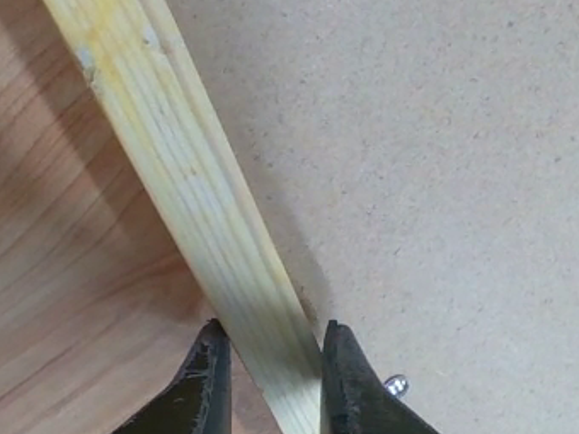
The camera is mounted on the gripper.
**Compute the depth of the point at x=5, y=194 in camera coordinates.**
~12.5cm.

**I'm checking: the point at x=172, y=4 further than 30cm from the camera? Write 1 for yes and 0 for no.**
0

**How far back is the point at x=552, y=222 relative to the point at x=220, y=334, as seen by the camera?**
~4.1cm.

**Does the gap between the lens and the point at x=94, y=194 exceed 7.7cm? Write 1 for yes and 0 for no.**
1

**Give me the range from the camera to the point at x=482, y=344.**
~18.5cm.

**Less than 22cm between the lens and the point at x=334, y=72? Write 1 for yes and 0 for no.**
1

**how far between the point at x=94, y=194 and the point at x=334, y=72**
~4.9cm.

